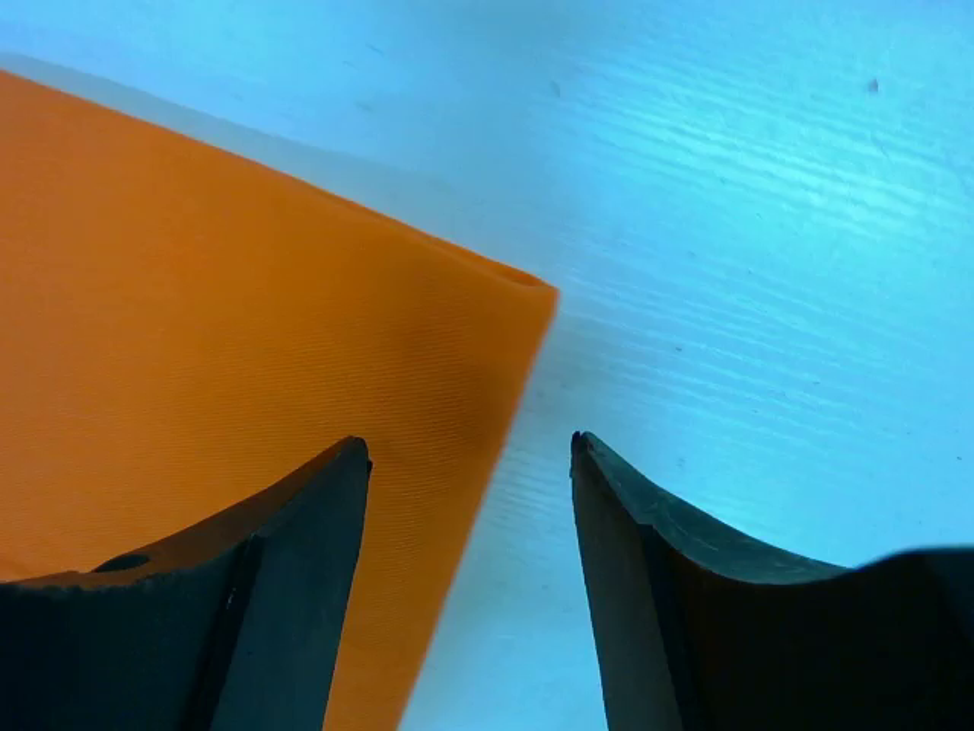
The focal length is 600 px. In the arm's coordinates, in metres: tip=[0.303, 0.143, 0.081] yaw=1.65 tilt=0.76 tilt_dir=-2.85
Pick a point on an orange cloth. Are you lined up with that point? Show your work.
Orange cloth: pixel (230, 305)
Spot straight below the gripper: (501, 412)
Error right in the picture ≈ -0.086 m
Error up in the picture ≈ 0.035 m
Picture right, in the arm's axes = (cos(yaw), sin(yaw)) = (cos(1.65), sin(1.65)) = (-0.079, 0.997)
Picture up, in the arm's axes = (-sin(yaw), cos(yaw)) = (-0.997, -0.079)
Move = error right × picture right + error up × picture up = -0.086 × (-0.079, 0.997) + 0.035 × (-0.997, -0.079) = (-0.028, -0.089) m
Goal = tip + move = (0.303, 0.143) + (-0.028, -0.089) = (0.275, 0.054) m
Length of the move = √((-0.028)² + (-0.089)²) = 0.093 m
Lined up (within 0.02 m)? 0.093 ≥ 0.02, so no
